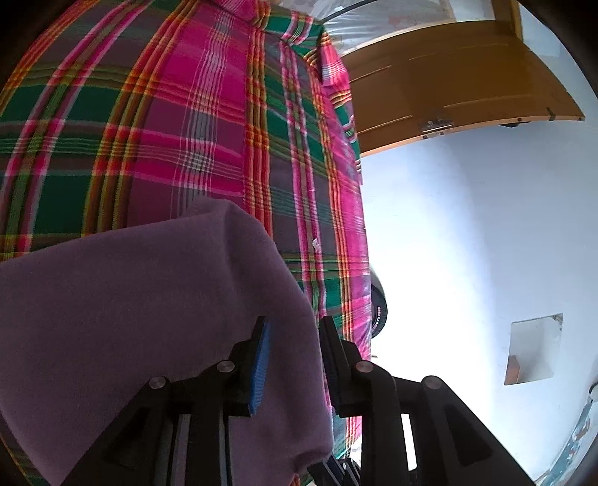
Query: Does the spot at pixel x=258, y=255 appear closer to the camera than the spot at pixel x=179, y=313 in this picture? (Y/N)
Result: N
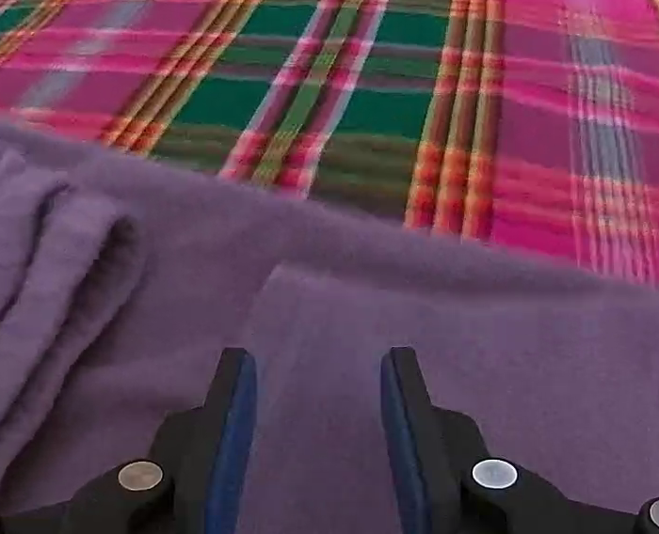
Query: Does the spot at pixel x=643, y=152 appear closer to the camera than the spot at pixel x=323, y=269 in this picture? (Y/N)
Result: N
